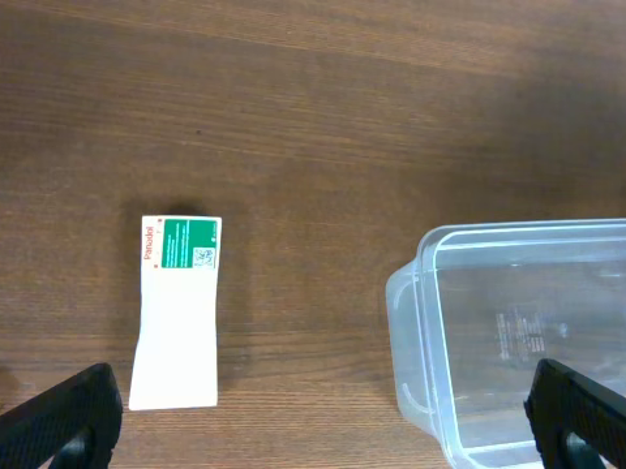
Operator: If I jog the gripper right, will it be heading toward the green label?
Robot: No.
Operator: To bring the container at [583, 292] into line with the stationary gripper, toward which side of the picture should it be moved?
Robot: Left.
